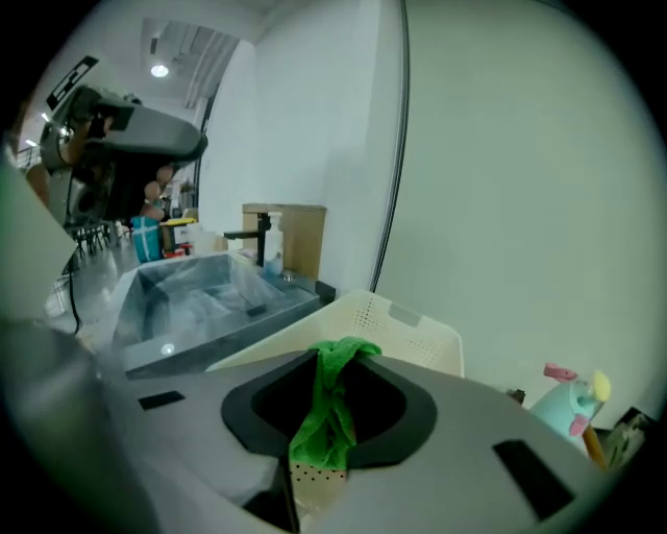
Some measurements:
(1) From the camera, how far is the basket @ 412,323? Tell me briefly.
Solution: Approximately 0.318 m.
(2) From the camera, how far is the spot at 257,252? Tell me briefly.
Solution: Approximately 0.477 m.
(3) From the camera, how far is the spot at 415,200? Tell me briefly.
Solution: Approximately 0.452 m.
